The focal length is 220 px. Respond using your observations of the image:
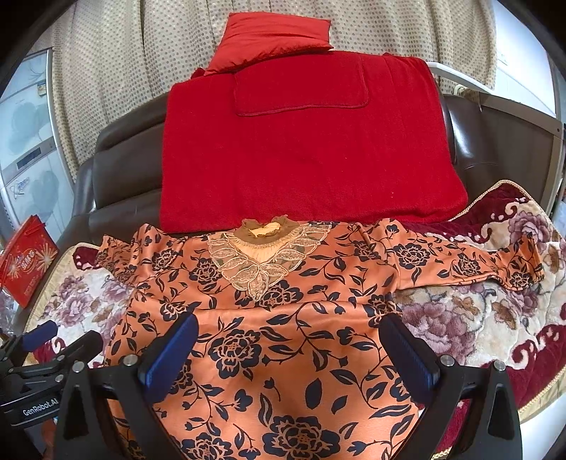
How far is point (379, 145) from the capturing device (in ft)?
1.602

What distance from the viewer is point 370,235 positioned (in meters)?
0.412

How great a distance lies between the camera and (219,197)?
550 millimetres

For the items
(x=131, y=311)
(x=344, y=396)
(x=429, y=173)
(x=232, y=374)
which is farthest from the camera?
(x=429, y=173)

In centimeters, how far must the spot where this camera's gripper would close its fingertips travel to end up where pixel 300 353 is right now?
13.8

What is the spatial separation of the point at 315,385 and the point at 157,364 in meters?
0.192

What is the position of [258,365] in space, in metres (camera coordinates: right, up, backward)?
(-0.035, -0.140, -0.231)

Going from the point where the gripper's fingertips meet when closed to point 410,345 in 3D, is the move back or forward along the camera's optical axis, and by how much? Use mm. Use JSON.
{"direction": "back", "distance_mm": 51}

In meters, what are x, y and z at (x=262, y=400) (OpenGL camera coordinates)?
(-0.028, -0.170, -0.199)

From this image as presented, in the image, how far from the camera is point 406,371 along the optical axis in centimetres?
7.4

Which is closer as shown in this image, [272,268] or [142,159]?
[272,268]

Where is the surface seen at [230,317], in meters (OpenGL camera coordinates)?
(-0.079, -0.097, -0.285)

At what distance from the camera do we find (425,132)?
46.8 cm

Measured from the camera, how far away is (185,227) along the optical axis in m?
0.557

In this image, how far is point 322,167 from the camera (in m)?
0.513

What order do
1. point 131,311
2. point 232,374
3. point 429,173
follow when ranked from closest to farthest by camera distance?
point 232,374, point 131,311, point 429,173

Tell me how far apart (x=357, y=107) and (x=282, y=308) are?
0.545 metres

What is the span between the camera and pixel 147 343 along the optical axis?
271mm

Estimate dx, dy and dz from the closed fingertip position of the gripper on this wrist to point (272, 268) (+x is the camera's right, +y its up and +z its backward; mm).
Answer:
(-27, 1, -252)

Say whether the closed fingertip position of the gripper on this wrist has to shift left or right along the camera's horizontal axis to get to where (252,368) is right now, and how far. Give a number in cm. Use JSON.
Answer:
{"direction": "left", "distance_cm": 4.2}

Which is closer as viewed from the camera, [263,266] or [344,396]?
[344,396]

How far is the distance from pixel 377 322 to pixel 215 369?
0.224 m

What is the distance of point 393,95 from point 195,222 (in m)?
0.680

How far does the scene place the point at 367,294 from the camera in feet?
1.019

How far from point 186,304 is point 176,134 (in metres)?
0.511

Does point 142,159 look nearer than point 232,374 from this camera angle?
No

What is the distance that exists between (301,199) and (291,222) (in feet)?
0.231
